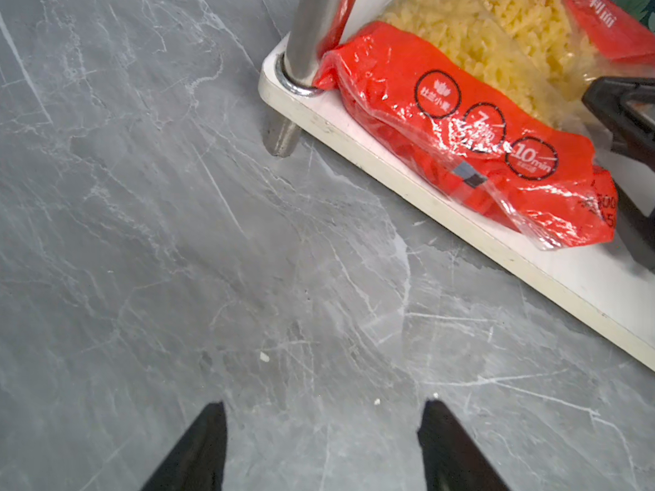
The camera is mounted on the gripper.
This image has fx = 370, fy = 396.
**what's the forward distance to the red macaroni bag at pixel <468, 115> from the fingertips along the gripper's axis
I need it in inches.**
Still 4.4 inches.

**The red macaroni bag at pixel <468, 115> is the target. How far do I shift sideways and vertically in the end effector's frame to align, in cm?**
It's 6.8 centimeters to the right and 4.7 centimeters up in the gripper's frame.

